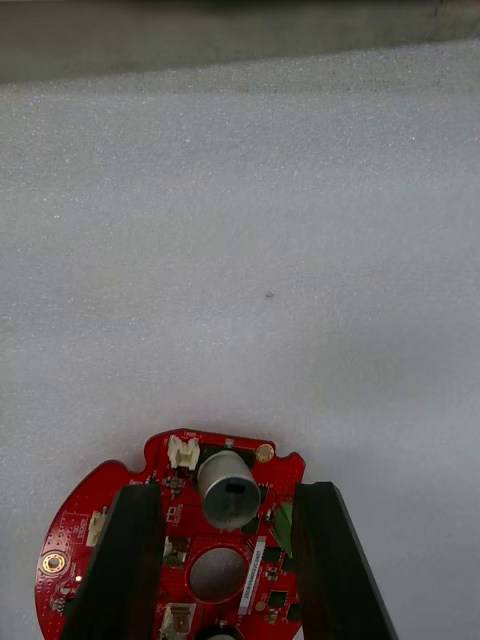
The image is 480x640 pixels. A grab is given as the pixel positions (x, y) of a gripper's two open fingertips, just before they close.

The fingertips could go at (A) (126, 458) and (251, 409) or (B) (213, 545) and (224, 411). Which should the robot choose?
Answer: B

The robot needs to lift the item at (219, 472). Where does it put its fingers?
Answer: [[162, 505], [279, 450]]

